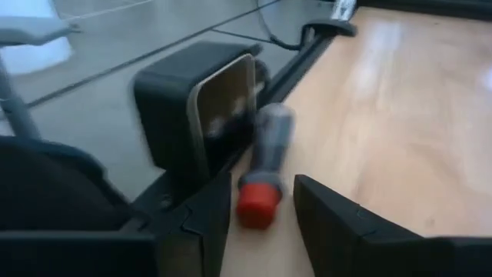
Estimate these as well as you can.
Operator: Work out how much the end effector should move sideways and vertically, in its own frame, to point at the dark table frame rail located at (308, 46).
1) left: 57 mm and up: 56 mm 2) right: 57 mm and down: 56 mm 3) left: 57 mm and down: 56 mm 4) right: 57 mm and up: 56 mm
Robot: 4
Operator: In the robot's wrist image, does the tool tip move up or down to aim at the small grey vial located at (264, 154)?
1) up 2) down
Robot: 1
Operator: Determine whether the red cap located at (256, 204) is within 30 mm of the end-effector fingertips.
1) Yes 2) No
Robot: 1
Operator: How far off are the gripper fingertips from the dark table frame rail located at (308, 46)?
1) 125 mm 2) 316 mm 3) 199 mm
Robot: 3
